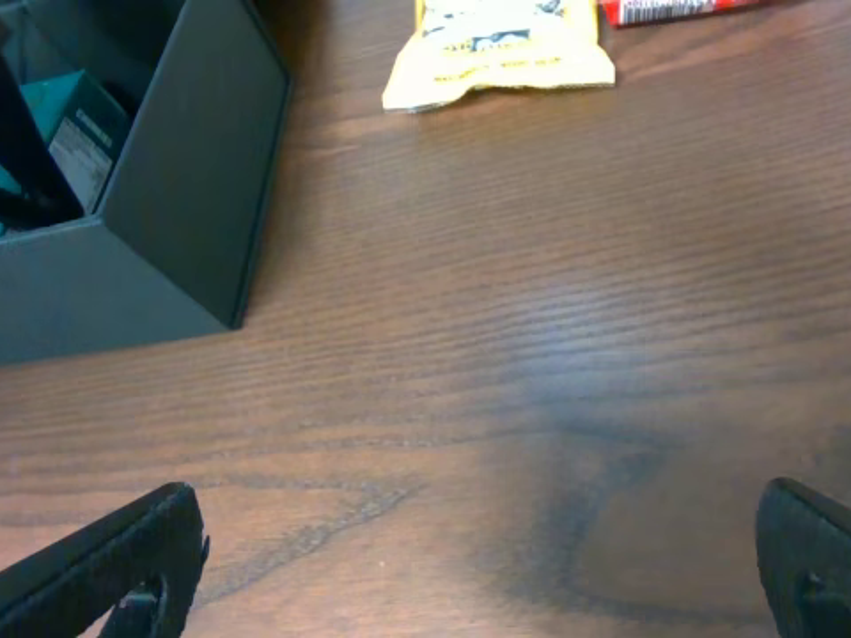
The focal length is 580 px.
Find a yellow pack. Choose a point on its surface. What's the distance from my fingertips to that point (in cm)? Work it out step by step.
Where the fingertips would meet: pixel (468, 527), depth ≈ 9.5 cm
Yellow pack: pixel (488, 43), depth ≈ 27.6 cm
Forward = object depth - fingertip depth = 27.6 - 9.5 = 18.1 cm
Right of the fingertips ≈ 0.9 cm
Down from the fingertips ≈ -16.6 cm
Distance = sqrt(forward^2 + right^2 + down^2) = sqrt(18.1^2 + 0.9^2 + (-16.6)^2) = 24.6 cm
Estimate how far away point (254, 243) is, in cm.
27.7
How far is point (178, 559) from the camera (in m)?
0.088
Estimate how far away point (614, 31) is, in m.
0.293
